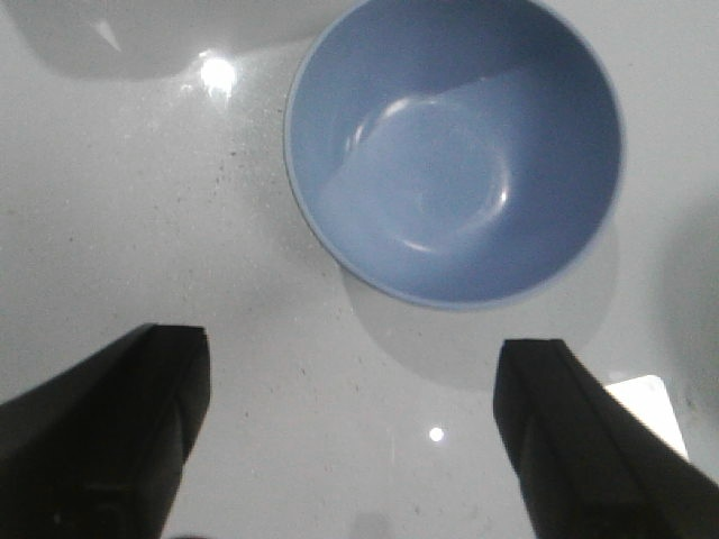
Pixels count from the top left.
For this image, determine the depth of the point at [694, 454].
From the viewpoint of this photo, the point at [694, 454] is 25.6 centimeters away.

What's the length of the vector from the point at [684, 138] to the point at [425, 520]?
A string stretched from the point at [684, 138] to the point at [425, 520] would measure 22.5 centimeters.

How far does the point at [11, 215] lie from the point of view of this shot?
Along the camera's viewing axis, the point at [11, 215] is 27.3 centimeters out.

